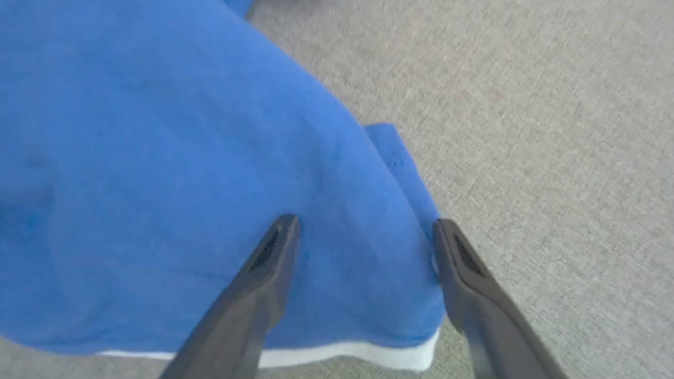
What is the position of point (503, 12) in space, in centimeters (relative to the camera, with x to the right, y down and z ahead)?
(7.5, -8.0, 15.3)

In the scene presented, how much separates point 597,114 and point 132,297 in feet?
0.610

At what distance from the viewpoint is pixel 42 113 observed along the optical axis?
9.8 centimetres

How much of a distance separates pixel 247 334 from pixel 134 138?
0.064 metres

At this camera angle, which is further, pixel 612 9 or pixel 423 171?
pixel 612 9

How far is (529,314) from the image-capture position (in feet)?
0.394

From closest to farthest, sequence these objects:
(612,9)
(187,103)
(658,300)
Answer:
(187,103)
(658,300)
(612,9)

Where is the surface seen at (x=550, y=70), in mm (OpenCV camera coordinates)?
(92, -52, 146)

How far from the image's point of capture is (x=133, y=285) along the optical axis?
0.336 feet

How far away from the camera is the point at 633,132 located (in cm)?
14.1

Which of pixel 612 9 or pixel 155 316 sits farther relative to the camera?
pixel 612 9

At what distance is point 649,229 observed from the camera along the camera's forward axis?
0.425ft

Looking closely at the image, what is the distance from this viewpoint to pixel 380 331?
0.350ft

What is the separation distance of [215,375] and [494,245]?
0.335 feet

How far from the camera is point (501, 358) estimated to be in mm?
64

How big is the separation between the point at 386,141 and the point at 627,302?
0.108 metres

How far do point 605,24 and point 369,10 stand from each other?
0.372ft

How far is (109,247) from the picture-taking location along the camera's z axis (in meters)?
0.100

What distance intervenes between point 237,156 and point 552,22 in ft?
0.501

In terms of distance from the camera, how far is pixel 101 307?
0.338ft

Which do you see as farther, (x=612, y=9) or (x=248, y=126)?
(x=612, y=9)

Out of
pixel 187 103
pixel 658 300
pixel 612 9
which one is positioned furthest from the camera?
pixel 612 9

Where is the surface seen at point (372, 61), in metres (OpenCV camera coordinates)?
(0.015, -0.052, 0.142)
